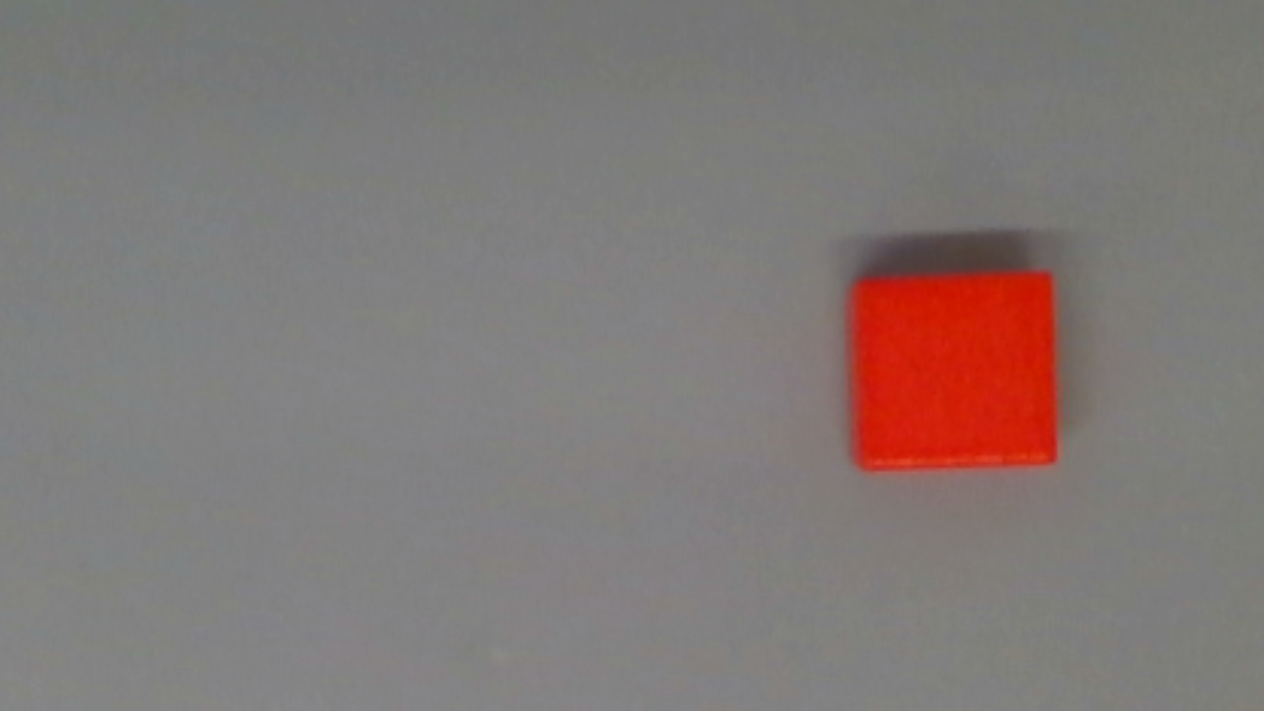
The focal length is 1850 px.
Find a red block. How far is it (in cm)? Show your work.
Pixel: (955, 369)
Edge pixels: (849, 375), (1056, 367)
Size in the image = √((1056 − 849)² + (375 − 367)²) = 207 px
Actual size ≈ 4.7 cm
Depth = focal length × actual size / size in the image = 1850 × 4.7 / 207 = 42.0 cm
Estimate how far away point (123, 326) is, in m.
0.453
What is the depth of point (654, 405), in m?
0.447
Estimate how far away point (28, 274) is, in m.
0.454
